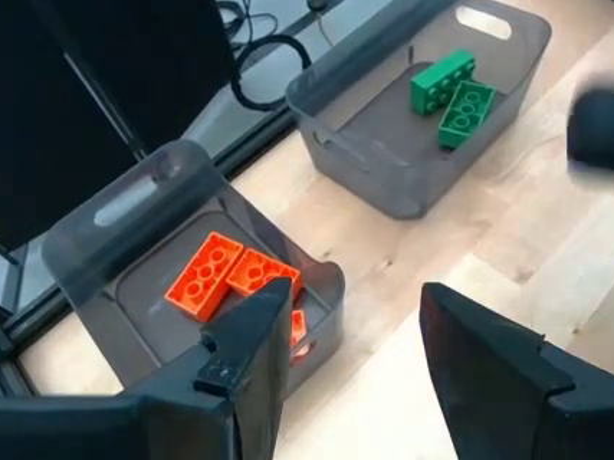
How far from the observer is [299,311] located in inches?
12.85

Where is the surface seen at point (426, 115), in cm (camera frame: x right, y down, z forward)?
(11.3, -10.8, 43.8)

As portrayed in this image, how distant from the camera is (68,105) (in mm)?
1276

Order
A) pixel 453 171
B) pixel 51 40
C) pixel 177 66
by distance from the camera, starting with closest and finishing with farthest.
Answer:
pixel 453 171, pixel 51 40, pixel 177 66

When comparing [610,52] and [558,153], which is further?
[610,52]

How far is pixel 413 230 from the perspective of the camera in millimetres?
376

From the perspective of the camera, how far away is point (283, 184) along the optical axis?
423mm

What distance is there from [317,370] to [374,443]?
6.1 cm

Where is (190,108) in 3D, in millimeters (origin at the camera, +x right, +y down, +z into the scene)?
(-397, -415, 1595)

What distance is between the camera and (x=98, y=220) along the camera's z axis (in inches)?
13.98

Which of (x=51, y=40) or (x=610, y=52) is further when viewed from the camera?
(x=51, y=40)

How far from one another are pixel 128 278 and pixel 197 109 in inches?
52.60

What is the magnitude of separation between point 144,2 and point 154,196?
1169mm

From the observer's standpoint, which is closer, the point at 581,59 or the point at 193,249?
the point at 193,249

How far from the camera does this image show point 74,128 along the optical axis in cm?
132.7

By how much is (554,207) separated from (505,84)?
13.3 centimetres

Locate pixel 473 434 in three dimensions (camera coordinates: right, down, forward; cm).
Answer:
(2.9, 3.5, 7.9)

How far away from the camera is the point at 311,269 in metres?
0.320

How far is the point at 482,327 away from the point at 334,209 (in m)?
0.324

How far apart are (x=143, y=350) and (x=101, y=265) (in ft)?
0.260

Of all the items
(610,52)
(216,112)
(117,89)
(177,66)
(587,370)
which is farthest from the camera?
(216,112)

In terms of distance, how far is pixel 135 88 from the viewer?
4.558 ft

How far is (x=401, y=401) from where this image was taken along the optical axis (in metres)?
0.309
